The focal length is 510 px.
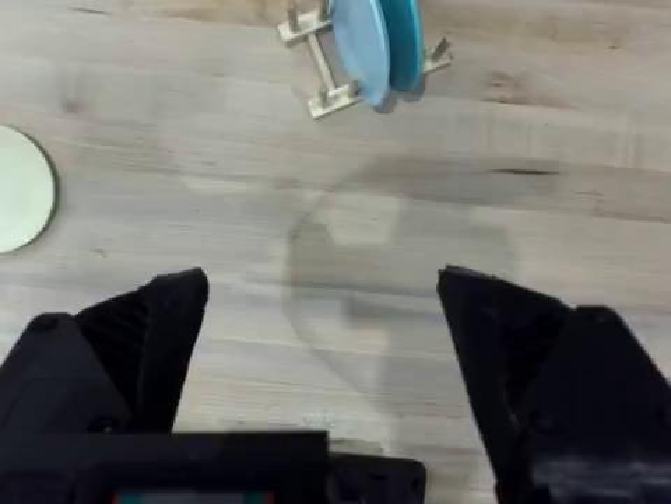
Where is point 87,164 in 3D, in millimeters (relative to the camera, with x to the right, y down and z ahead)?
(-223, -79, 451)

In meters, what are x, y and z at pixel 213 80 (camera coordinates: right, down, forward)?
(-0.108, -0.151, 0.446)

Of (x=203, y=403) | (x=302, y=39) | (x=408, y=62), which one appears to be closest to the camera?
(x=408, y=62)

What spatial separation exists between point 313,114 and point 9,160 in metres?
0.276

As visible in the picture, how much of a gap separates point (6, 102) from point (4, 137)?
1.23 inches

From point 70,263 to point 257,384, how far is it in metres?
0.204

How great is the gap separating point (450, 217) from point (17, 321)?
40.9cm

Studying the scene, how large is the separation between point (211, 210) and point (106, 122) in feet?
0.398

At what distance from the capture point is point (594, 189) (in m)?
0.462

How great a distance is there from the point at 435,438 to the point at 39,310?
0.386 meters

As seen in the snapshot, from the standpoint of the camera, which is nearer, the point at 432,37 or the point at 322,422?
the point at 432,37

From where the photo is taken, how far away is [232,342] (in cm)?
47.1

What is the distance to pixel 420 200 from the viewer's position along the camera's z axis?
0.460 meters

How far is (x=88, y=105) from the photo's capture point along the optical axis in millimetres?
446

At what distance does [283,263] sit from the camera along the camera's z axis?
46.4 centimetres

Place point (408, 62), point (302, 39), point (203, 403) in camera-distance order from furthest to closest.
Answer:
point (203, 403), point (302, 39), point (408, 62)

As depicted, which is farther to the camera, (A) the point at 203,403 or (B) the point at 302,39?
(A) the point at 203,403

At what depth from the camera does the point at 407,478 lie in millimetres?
479

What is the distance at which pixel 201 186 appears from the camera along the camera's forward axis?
17.91 inches

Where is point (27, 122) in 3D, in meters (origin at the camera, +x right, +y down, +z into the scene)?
(-0.276, -0.116, 0.447)

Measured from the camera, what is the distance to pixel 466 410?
48.1 centimetres

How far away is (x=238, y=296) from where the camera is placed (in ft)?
1.529
